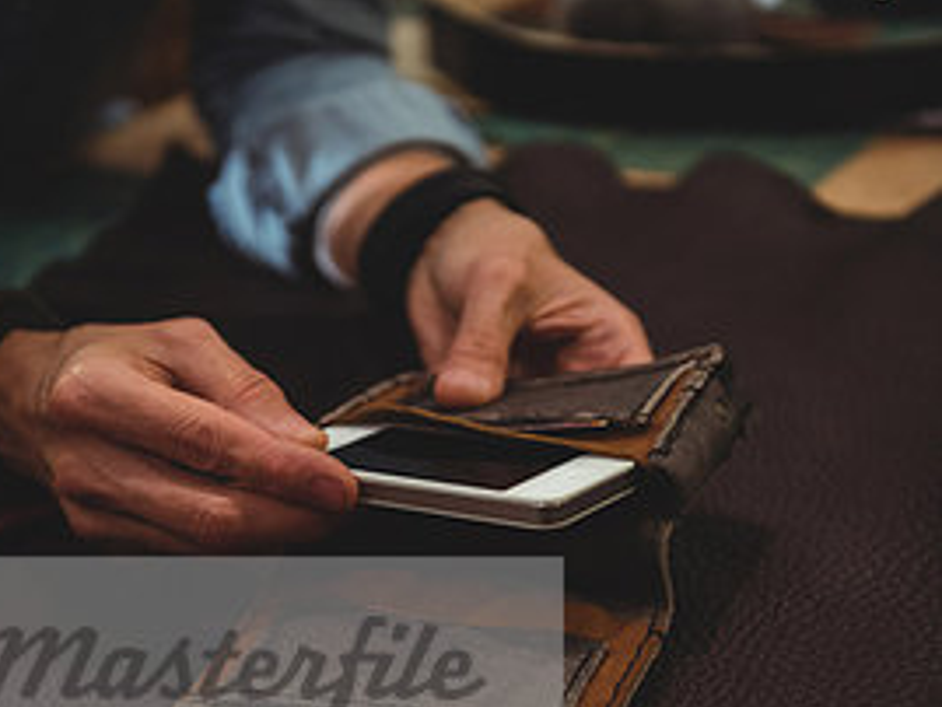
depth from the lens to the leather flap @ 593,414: 733 mm
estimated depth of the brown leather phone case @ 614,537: 710 mm
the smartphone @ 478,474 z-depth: 690 mm
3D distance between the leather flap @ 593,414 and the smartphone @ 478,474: 63 mm
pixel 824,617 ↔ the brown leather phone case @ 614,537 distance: 90 mm
